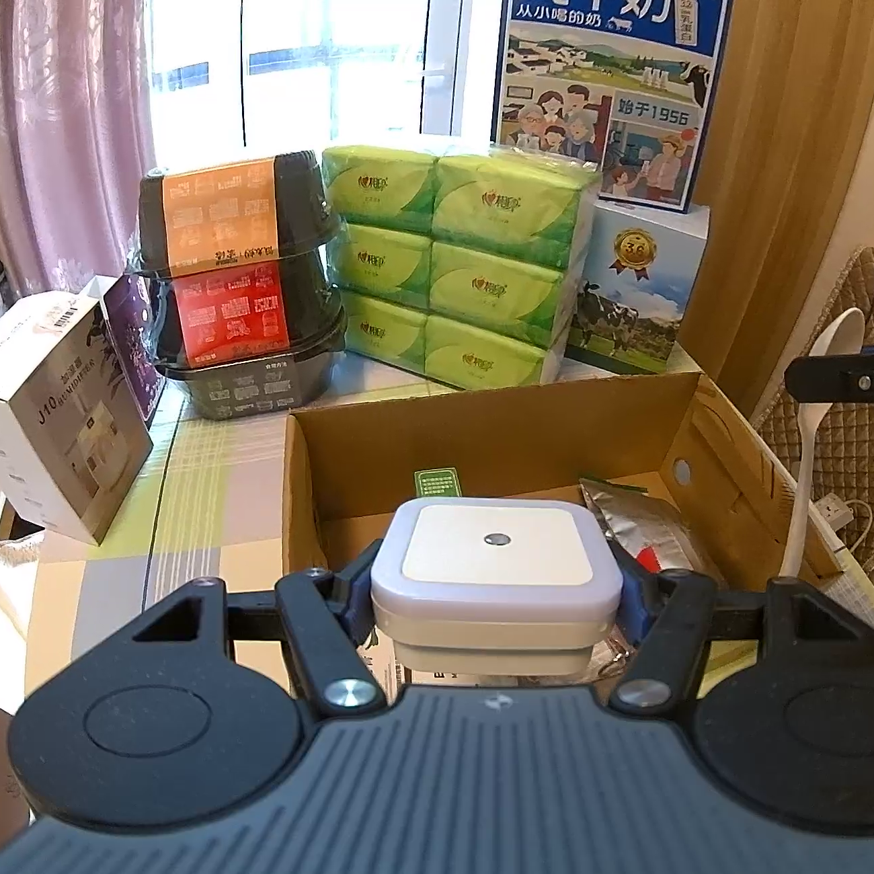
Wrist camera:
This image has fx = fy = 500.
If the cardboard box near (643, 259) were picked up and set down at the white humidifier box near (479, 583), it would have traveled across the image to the left.
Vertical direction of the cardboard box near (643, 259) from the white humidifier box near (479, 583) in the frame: up
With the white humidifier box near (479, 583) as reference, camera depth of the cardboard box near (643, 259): farther.
